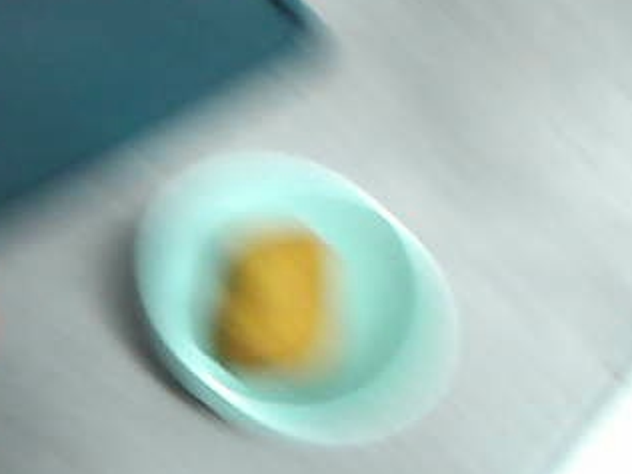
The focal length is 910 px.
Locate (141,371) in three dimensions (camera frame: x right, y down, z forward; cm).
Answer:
(-7.4, 5.7, 38.4)

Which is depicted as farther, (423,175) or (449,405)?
(423,175)

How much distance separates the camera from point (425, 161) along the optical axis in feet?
1.654

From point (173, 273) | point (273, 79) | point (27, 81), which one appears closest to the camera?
point (173, 273)

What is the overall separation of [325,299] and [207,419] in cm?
7.4

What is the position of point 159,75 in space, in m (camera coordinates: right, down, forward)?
(-0.078, -0.080, 0.464)

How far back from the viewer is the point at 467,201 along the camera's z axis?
500 millimetres

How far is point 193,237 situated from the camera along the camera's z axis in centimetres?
42.0

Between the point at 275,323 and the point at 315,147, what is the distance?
0.132 metres

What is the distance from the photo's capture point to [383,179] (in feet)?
1.599

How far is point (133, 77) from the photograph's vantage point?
18.02 inches

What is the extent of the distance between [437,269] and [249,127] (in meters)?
0.121

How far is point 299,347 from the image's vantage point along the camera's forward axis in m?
0.387

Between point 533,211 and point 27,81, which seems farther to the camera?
point 533,211

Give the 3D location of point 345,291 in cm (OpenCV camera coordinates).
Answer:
(1.4, 2.5, 42.4)

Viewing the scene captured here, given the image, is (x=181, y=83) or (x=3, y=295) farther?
(x=181, y=83)

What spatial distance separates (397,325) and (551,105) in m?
0.230

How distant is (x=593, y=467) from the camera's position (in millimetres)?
438

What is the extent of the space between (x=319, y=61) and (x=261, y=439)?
224 mm

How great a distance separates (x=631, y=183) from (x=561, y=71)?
0.283ft

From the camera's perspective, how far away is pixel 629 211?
0.542 meters

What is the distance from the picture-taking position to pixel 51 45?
45.0 cm

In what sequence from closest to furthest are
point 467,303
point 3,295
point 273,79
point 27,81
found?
point 3,295
point 27,81
point 467,303
point 273,79
